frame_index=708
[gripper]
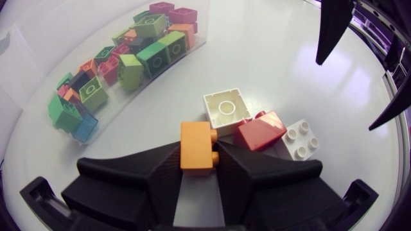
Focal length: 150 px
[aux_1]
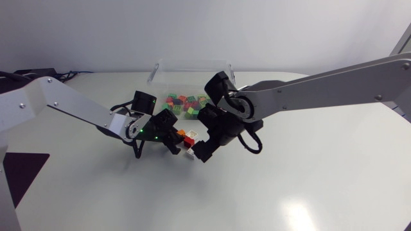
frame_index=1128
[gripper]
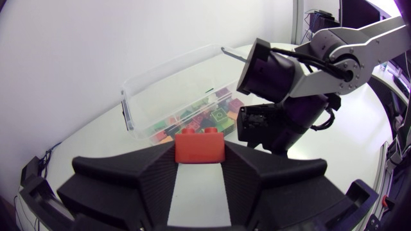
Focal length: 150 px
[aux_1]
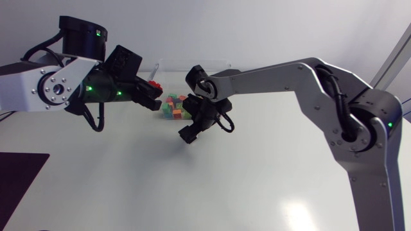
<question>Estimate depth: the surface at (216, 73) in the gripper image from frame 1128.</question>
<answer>432mm</answer>
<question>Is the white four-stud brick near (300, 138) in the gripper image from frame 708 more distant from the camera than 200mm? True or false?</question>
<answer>false</answer>
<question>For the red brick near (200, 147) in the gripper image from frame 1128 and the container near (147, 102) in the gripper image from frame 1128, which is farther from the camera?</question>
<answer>the container</answer>
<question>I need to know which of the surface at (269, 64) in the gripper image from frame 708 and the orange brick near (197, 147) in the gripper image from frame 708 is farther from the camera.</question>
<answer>the surface at (269, 64) in the gripper image from frame 708</answer>
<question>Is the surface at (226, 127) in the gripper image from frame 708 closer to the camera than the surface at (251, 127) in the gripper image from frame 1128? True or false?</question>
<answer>true</answer>
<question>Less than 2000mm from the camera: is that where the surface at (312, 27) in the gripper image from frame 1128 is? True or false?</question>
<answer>true</answer>
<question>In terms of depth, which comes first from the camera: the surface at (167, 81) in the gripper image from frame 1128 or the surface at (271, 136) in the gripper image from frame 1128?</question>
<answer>the surface at (271, 136) in the gripper image from frame 1128</answer>
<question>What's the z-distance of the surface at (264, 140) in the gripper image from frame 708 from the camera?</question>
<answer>84mm</answer>
